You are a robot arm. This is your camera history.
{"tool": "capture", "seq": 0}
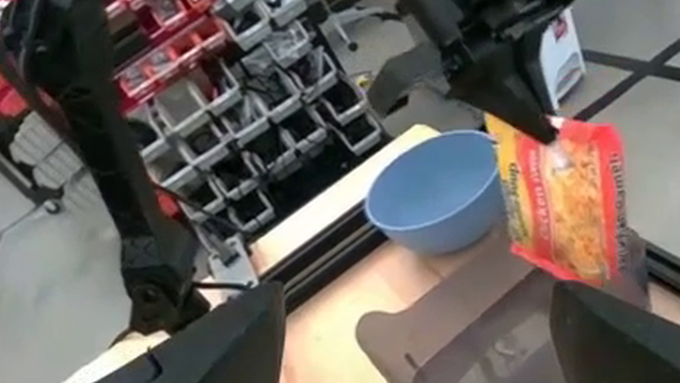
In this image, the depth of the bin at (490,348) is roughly 464 millimeters.
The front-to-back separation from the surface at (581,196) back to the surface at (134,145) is 158 millimeters.
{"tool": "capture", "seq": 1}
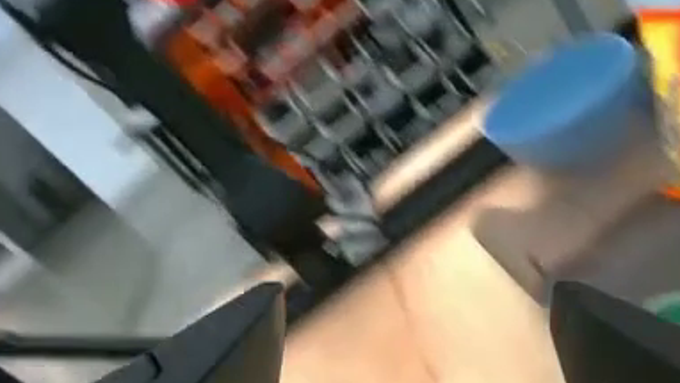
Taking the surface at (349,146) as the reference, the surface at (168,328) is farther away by 871 millimeters.
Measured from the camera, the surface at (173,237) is 4481 millimeters away.
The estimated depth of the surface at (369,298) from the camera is 599 millimeters.
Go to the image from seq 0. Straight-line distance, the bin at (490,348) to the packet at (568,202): 146 millimeters.
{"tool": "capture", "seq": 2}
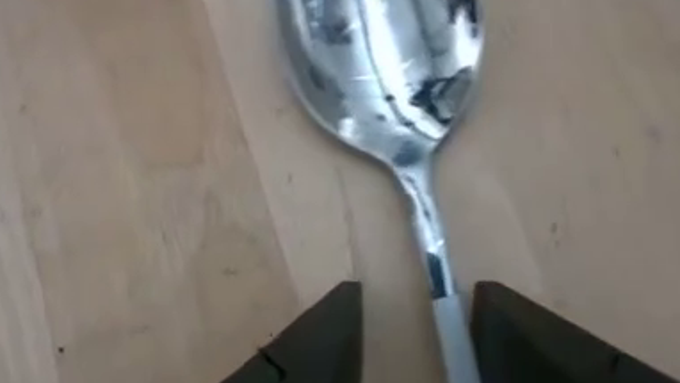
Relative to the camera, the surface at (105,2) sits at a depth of 127 millimeters.
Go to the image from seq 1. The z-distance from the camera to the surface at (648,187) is 441 millimeters.
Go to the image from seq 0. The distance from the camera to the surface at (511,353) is 449 millimeters.
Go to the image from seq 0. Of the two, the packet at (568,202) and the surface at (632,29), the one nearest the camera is the packet at (568,202).
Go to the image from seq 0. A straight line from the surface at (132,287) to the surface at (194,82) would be 1682 millimeters long.
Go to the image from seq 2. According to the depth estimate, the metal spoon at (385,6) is 106 millimeters from the camera.
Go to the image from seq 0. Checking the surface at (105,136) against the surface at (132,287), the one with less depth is the surface at (105,136).
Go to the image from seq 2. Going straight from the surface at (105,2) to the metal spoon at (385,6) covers 63 millimeters.
